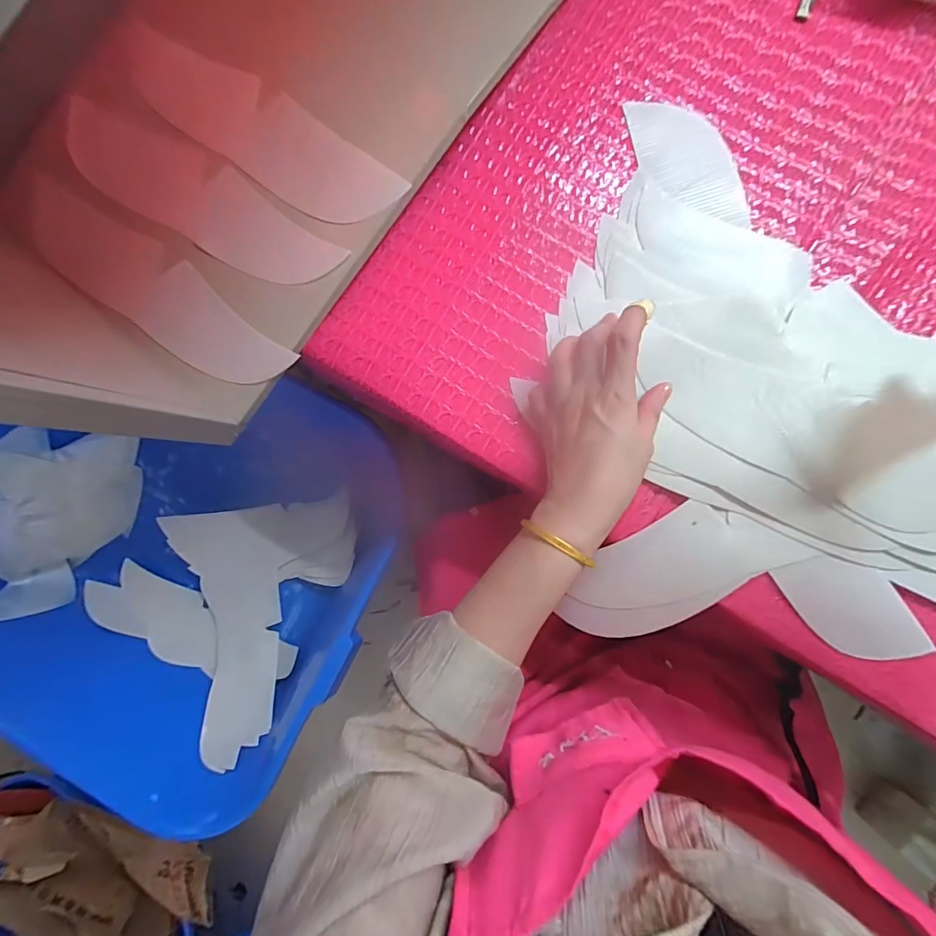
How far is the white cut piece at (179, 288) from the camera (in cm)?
33.3
